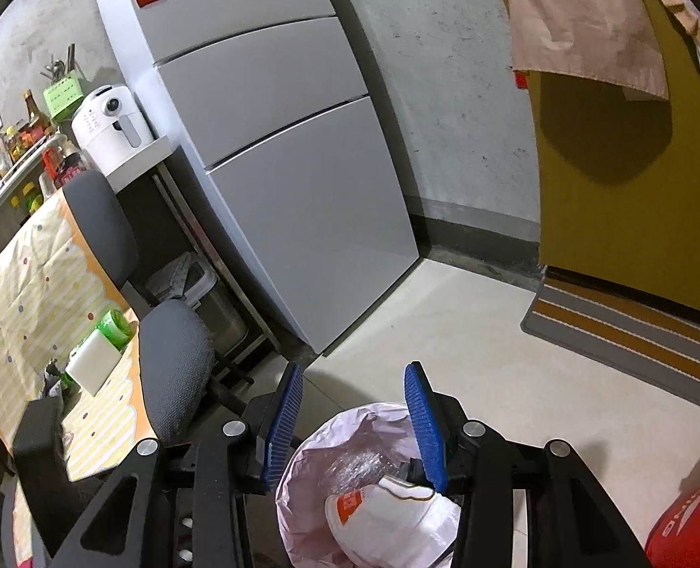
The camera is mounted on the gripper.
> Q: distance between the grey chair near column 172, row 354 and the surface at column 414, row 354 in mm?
612 mm
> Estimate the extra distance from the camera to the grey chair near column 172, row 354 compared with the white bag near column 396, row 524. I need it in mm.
57 mm
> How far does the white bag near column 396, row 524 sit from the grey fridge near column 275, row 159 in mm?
691 mm
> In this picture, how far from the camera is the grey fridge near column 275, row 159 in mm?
608 mm
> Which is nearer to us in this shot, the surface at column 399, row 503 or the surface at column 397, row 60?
the surface at column 399, row 503
